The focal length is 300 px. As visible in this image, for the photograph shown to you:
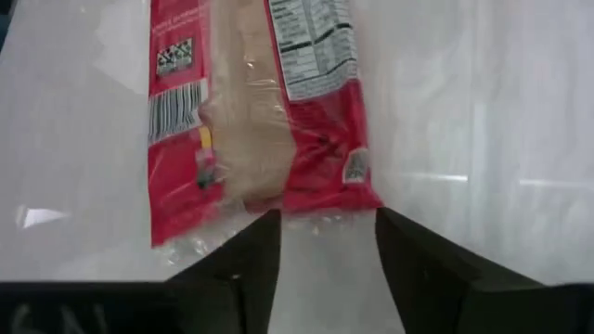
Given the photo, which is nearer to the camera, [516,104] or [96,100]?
[516,104]

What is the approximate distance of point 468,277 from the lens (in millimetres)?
59

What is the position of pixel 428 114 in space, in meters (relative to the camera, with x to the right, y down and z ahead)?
(0.053, -0.022, 0.122)

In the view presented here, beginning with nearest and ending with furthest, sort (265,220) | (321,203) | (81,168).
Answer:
(265,220)
(321,203)
(81,168)

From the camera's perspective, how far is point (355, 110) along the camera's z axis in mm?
114

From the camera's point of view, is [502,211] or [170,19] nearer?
[502,211]

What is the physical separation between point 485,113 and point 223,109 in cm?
10.7

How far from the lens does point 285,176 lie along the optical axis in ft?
0.391

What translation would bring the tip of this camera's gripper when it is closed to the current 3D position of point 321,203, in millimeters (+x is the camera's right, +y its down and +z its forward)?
(-2, -5, 4)

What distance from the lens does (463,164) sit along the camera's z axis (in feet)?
0.374

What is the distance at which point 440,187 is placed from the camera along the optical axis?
0.115 m

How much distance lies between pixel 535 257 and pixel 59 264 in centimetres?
22.4

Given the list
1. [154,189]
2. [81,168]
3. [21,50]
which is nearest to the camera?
[154,189]

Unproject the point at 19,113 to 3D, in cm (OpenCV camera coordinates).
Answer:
(-19.0, -3.8, 20.3)

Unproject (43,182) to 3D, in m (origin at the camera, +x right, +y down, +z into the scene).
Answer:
(-0.157, 0.008, 0.183)

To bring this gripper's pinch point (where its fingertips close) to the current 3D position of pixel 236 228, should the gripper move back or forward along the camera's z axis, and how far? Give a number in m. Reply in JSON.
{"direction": "forward", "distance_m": 0.027}

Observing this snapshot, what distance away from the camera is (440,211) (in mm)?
113

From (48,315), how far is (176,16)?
157 millimetres

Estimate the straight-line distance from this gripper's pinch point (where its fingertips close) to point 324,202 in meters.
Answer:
0.007

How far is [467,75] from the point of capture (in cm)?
12.0

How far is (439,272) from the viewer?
0.066 meters

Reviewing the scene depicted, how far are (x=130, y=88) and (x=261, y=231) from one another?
0.474 feet

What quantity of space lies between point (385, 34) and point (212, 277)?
0.125m

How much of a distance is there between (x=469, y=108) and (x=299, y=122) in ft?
0.220

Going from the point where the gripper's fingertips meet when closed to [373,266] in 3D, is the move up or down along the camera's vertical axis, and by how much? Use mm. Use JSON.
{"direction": "down", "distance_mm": 19}

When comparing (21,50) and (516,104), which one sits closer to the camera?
(516,104)

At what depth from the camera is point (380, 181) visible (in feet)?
0.401
